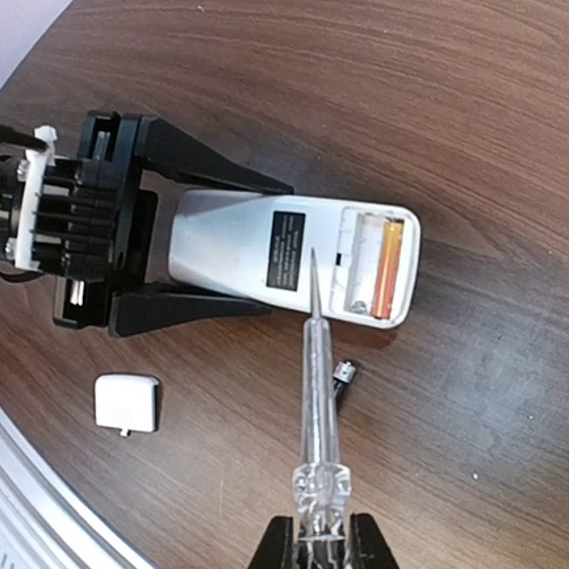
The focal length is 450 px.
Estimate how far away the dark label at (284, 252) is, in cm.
21.3
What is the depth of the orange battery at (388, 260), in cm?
20.0
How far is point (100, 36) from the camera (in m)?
0.407
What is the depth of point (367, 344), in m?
0.244
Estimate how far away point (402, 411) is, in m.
0.230
